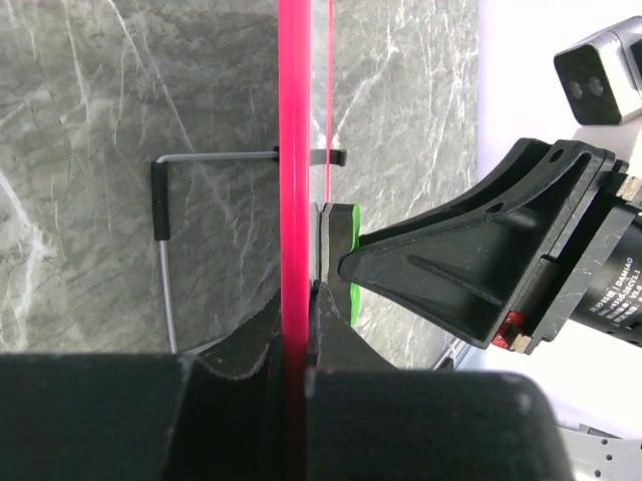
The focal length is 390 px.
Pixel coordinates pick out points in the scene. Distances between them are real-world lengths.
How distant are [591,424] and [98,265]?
983mm

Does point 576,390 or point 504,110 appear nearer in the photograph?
point 504,110

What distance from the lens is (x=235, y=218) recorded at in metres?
0.315

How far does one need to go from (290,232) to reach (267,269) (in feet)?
0.886

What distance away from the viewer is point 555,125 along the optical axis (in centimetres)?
62.4

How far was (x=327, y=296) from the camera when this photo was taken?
12.4cm

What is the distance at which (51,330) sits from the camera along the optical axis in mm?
231

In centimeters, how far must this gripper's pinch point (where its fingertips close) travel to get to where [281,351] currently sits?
6.3

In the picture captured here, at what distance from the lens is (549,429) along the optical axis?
0.110 ft

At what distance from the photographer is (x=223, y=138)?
0.966ft

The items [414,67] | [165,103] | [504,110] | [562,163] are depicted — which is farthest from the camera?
[504,110]

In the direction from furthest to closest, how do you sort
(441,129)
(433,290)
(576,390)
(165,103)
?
(576,390) → (441,129) → (165,103) → (433,290)

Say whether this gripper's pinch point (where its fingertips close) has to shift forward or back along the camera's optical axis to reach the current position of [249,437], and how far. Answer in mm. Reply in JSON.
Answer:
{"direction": "back", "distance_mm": 90}

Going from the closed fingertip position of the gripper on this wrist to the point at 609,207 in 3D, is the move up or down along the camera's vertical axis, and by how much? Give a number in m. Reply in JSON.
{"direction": "up", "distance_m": 0.032}

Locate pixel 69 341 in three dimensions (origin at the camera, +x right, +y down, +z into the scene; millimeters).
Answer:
(-154, 60, 239)

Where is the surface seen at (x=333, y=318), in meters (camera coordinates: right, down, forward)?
(0.004, 0.020, 0.104)

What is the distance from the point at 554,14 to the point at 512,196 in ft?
1.845

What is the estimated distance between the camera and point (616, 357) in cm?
72.5

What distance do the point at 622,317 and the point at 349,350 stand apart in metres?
0.167

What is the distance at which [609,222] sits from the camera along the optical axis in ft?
0.520

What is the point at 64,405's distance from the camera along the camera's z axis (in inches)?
1.29

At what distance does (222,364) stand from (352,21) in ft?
1.275

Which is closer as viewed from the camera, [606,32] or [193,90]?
[606,32]

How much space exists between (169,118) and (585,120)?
0.802 ft

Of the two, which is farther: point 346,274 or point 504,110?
point 504,110

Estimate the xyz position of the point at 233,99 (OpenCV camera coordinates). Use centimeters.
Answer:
(-6.5, -10.8, 29.4)

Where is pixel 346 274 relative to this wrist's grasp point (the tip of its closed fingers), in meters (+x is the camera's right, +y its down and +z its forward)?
(0.019, -0.002, 0.048)
